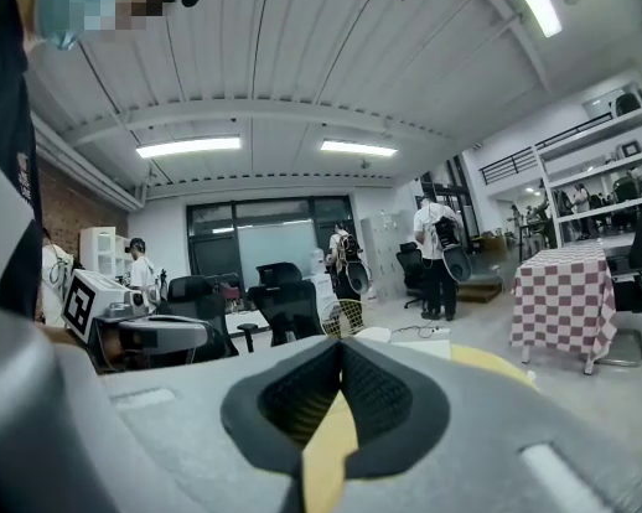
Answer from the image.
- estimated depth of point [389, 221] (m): 4.0
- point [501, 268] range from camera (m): 2.7
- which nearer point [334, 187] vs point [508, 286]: point [508, 286]
